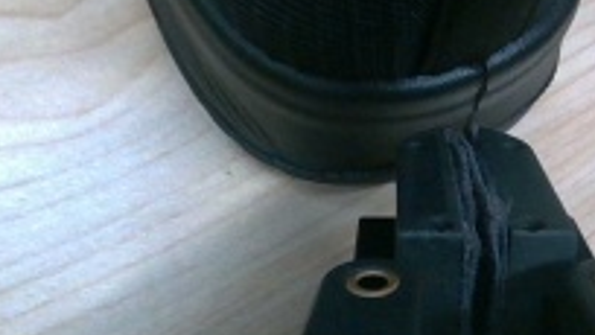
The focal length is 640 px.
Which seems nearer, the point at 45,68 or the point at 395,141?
the point at 395,141

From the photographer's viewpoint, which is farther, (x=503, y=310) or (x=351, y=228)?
(x=351, y=228)

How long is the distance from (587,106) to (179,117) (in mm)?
94

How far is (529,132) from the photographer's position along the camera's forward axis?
14.0cm

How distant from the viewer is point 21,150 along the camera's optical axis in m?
0.14

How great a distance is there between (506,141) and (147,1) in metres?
0.10

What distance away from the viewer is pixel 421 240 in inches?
3.04

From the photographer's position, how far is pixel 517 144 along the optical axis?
9.4 cm

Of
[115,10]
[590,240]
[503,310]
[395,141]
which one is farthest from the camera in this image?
[115,10]

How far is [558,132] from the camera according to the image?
0.14 m

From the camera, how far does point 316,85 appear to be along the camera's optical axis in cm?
10.6

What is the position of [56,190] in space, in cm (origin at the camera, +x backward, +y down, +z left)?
(-14.2, 0.5, 4.9)

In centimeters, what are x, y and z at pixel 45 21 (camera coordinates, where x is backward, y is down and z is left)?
(-15.3, -3.3, 5.6)

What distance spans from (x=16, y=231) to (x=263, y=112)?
0.06 metres

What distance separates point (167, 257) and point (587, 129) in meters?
0.10

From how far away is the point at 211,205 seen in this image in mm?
139

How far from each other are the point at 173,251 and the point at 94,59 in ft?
0.16

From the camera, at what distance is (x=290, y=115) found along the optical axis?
0.11 m

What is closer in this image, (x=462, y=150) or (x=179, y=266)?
(x=462, y=150)

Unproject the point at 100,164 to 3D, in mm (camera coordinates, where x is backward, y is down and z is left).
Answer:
(-143, -1, 41)

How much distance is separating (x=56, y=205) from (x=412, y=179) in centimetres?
8.5

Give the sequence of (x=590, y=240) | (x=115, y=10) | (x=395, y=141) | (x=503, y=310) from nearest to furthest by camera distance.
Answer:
(x=503, y=310), (x=395, y=141), (x=590, y=240), (x=115, y=10)

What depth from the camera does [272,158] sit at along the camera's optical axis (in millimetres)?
136
